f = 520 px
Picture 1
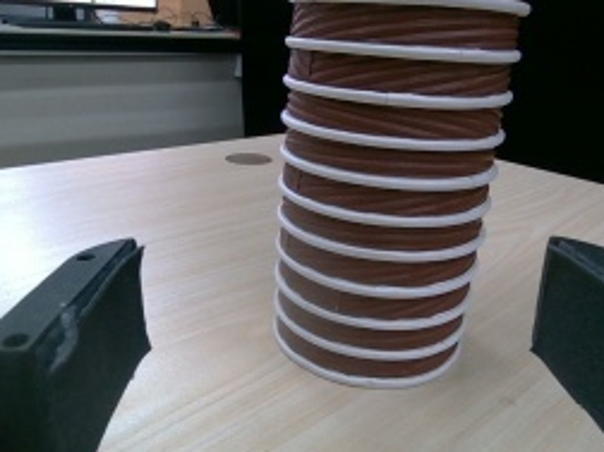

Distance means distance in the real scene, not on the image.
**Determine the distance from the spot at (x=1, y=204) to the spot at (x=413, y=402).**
13.0 inches.

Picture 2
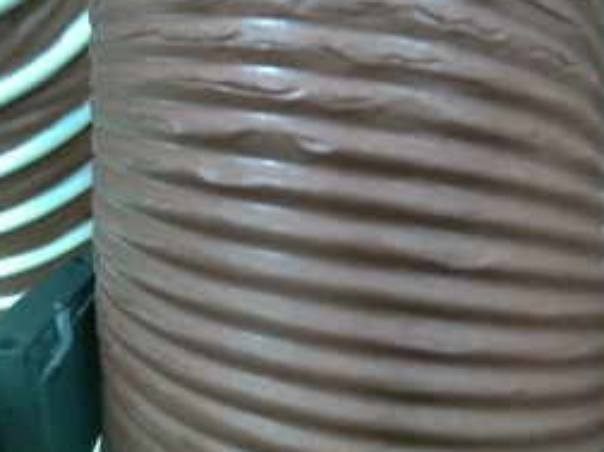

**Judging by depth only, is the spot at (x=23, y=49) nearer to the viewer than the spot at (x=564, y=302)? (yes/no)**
No.

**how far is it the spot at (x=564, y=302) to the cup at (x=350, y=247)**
1.1 inches.

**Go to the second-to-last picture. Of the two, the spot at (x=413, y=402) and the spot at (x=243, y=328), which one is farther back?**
The spot at (x=243, y=328).

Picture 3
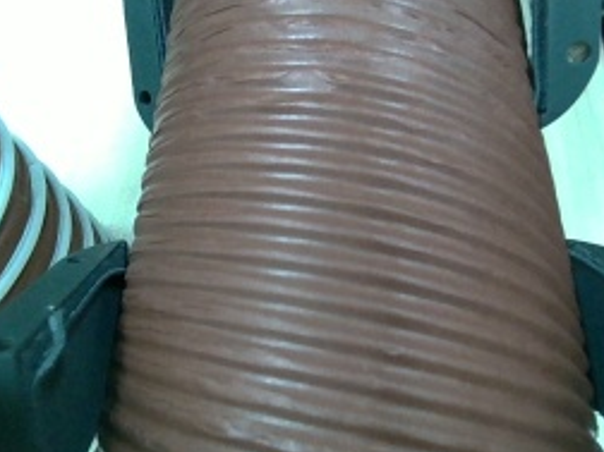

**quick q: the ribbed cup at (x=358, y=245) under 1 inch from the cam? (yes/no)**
No.

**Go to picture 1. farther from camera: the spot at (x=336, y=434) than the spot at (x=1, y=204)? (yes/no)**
No.

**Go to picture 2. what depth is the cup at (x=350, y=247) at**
2.1 inches.

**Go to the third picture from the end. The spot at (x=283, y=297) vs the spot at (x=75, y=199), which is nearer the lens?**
The spot at (x=283, y=297).

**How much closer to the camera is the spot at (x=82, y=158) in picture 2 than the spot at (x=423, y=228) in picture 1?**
2.6 inches.

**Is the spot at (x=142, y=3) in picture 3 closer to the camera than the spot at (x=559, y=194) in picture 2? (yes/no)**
No.

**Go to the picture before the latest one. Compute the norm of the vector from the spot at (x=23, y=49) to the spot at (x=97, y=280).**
2.2 inches.

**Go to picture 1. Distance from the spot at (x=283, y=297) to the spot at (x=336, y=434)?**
2.5 inches.

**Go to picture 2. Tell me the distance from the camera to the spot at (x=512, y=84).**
2.3 inches.

